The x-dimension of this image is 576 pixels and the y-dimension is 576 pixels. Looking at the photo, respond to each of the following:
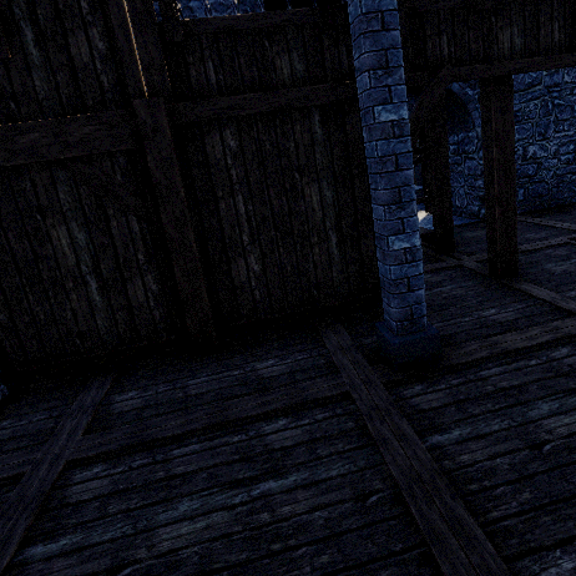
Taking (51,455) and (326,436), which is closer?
(326,436)

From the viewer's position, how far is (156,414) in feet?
14.4

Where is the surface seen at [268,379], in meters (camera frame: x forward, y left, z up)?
(4.60, 0.20, -1.01)

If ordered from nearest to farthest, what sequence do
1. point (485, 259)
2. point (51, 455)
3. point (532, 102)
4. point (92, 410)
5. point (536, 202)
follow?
1. point (51, 455)
2. point (92, 410)
3. point (485, 259)
4. point (532, 102)
5. point (536, 202)

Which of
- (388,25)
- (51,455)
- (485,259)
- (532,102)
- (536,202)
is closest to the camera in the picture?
(388,25)

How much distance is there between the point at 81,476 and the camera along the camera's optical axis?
12.1ft

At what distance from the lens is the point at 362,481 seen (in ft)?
9.86

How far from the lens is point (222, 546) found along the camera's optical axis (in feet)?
9.05

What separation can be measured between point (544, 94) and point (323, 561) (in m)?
11.5

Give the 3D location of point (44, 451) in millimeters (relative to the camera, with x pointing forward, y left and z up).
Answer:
(4065, 2270, -1515)

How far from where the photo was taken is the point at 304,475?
10.4ft

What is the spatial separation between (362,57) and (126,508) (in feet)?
13.6

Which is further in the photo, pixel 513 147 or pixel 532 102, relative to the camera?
pixel 532 102

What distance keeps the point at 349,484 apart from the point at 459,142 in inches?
388

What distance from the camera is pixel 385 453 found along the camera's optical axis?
10.4 ft

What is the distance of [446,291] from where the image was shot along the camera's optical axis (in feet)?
20.0

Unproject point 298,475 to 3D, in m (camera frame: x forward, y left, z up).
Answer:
(3.19, -0.09, -1.42)

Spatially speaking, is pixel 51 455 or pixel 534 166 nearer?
pixel 51 455

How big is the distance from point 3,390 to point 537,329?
6.54 m

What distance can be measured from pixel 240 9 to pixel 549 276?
8.04m

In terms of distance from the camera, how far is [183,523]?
3.00 metres

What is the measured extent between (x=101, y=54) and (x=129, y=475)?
14.4ft

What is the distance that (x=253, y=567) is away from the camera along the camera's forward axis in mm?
2578
